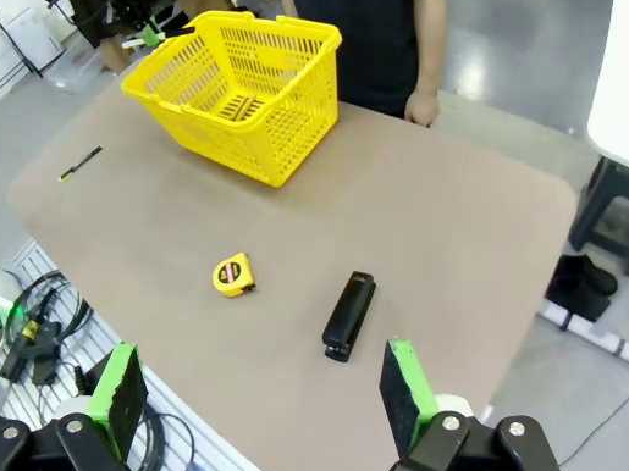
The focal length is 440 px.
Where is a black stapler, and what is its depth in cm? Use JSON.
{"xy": [342, 331], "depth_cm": 54.0}
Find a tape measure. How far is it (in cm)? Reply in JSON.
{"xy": [233, 278], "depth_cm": 65.9}
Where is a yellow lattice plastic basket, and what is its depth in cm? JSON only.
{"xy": [241, 89], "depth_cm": 94.5}
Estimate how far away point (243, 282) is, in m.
0.65
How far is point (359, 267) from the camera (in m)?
0.62
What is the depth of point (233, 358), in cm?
60.5
